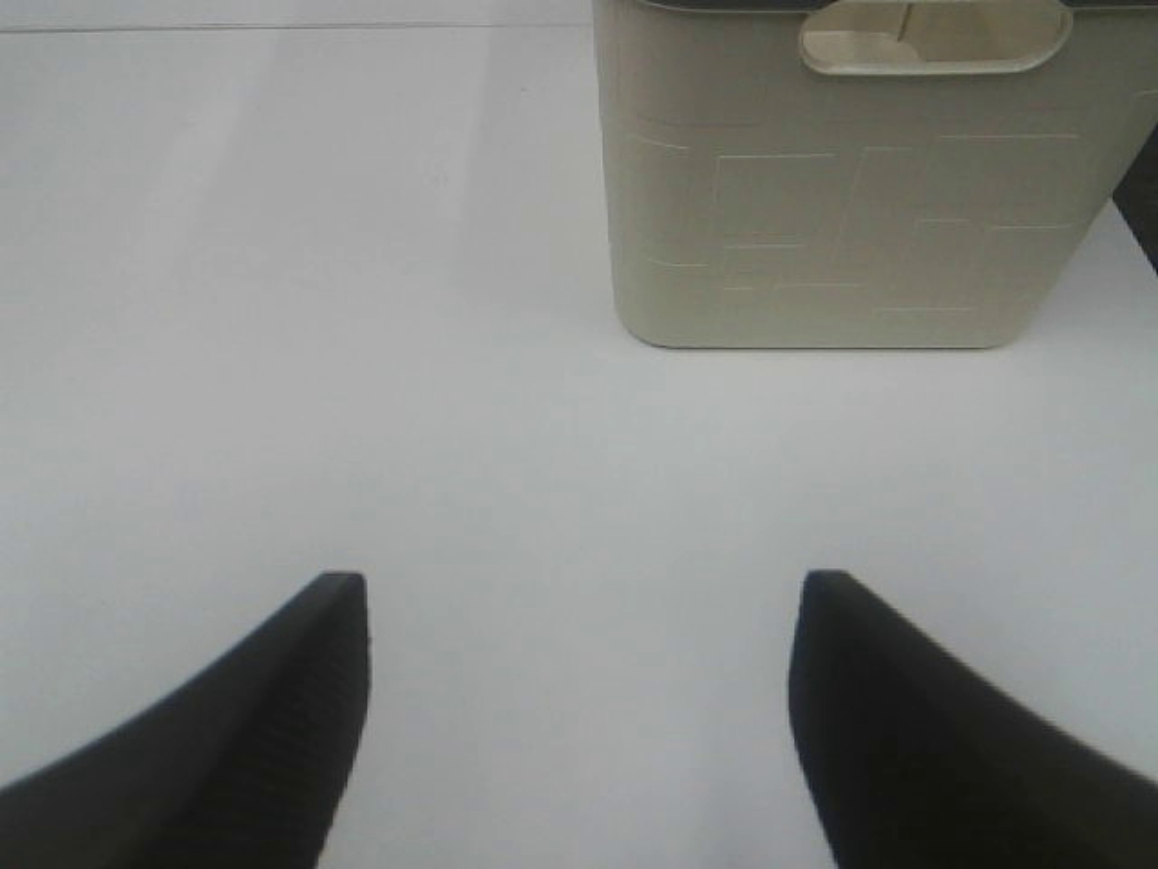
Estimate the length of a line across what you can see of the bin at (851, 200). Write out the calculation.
Actual size ≈ 19.2 cm
Edge pixels: (605, 174), (1122, 174)
Size in pixels = 1122 - 605 = 517 px
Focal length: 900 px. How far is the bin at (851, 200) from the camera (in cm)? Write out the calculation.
Distance from the camera = focal length * actual size / size in pixels = 900 * 19.2 / 517 = 33.4 cm
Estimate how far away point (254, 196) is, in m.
0.488
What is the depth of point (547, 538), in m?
0.364
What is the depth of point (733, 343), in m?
0.423
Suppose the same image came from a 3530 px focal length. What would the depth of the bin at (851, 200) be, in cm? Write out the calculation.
Distance from the camera = focal length * actual size / size in pixels = 3530 * 19.2 / 517 = 131.1 cm
